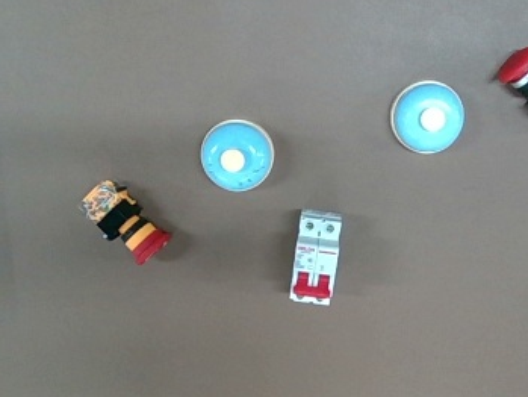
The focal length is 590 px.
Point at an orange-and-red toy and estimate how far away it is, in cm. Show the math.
Position in the image: (106, 205)
Edges: (93, 188), (154, 253)
Span in pixels = sqrt((154 - 93)^2 + (253 - 188)^2) = 89 px
Actual span ≈ 7.7 cm
Distance from the camera = focal length * actual span / span in pixels = 590 * 7.7 / 89 = 51.0 cm
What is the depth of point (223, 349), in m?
0.57
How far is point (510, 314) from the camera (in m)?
0.56
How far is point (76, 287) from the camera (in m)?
0.55
